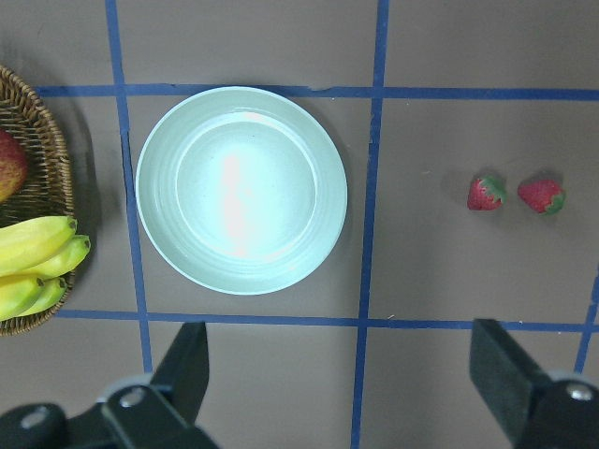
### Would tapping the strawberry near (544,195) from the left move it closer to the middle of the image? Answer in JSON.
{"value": "no"}

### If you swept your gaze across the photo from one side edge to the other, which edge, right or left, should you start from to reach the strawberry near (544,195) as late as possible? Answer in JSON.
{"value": "left"}

